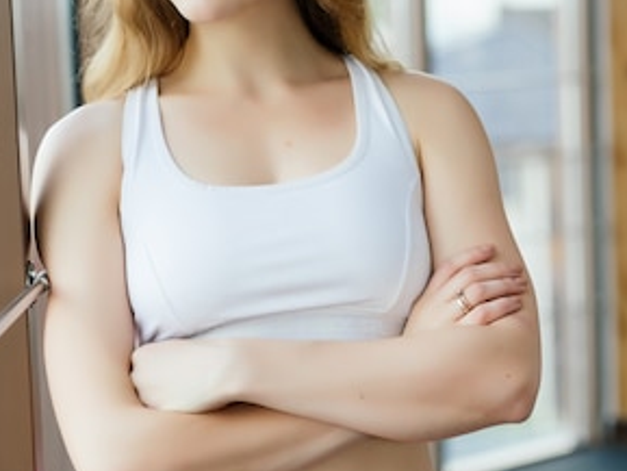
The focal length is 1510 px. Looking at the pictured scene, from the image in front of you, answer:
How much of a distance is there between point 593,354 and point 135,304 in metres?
3.92

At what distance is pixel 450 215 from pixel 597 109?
12.4 feet

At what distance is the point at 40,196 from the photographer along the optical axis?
156 cm

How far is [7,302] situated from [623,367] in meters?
3.79

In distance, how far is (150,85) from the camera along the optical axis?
160 cm

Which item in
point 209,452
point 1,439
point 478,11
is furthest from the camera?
point 478,11

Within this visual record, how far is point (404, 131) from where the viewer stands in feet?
5.13

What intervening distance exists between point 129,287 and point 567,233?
12.7 ft

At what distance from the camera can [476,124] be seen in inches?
63.2

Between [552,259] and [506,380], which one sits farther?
[552,259]

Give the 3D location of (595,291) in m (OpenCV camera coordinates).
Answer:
(0.99, 0.20, 5.26)

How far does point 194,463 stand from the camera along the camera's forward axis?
1.44 m

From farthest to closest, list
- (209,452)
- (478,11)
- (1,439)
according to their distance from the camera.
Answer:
(478,11), (1,439), (209,452)

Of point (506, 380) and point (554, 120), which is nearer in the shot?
point (506, 380)

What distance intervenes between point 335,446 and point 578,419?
3.93 m

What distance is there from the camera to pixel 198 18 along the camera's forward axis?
1.52m

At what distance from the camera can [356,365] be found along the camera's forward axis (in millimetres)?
1452

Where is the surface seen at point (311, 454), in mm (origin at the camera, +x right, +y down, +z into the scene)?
(-2, 210, 1462)

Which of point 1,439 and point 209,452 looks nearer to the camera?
point 209,452

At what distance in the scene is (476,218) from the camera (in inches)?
61.5

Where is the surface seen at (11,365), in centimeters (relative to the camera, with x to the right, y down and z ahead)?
(-38, 16, 194)

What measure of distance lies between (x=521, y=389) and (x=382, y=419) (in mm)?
159

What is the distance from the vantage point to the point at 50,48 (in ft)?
8.35
